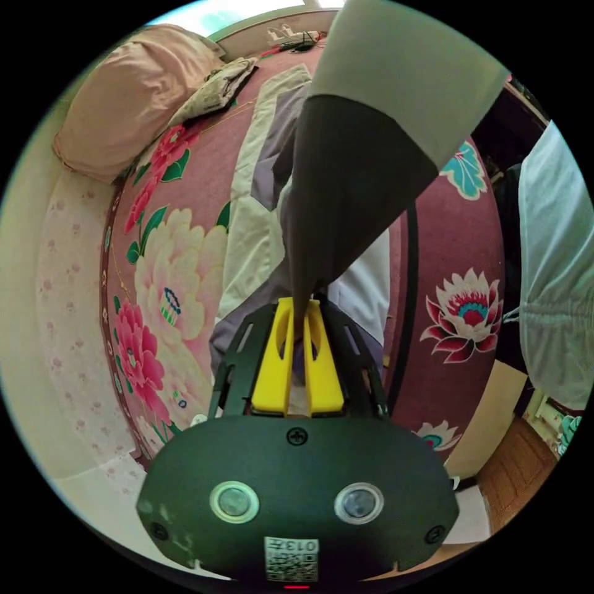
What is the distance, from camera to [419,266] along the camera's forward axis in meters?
0.242

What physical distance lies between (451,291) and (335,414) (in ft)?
0.970

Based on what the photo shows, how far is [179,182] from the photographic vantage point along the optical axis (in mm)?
438

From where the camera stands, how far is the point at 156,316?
49.2cm

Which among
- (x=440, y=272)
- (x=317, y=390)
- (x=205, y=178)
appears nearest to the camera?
(x=317, y=390)

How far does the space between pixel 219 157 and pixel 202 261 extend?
12.71 inches

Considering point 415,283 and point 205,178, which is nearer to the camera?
point 415,283

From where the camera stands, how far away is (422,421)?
9.47 inches

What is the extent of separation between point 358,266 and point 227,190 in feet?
1.218

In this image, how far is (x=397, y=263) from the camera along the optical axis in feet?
0.833

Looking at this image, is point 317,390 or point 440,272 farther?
point 440,272

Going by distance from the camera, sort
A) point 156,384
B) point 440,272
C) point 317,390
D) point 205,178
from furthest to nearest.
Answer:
point 156,384 → point 205,178 → point 440,272 → point 317,390

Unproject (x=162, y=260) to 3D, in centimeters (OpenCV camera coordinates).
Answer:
(-46.1, -13.8, 46.3)

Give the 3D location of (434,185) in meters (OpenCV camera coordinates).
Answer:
(0.247, -0.214, 0.219)

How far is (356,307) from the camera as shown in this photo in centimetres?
22.6

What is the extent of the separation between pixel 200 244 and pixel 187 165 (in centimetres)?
36.7

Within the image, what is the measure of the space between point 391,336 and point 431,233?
18.9cm

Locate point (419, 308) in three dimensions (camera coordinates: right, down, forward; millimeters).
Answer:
(194, 11, 245)

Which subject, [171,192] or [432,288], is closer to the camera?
[432,288]

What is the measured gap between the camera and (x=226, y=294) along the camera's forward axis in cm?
29.6

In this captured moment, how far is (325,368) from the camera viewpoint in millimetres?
76

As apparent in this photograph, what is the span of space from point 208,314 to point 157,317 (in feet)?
0.972

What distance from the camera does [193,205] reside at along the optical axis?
40.5cm
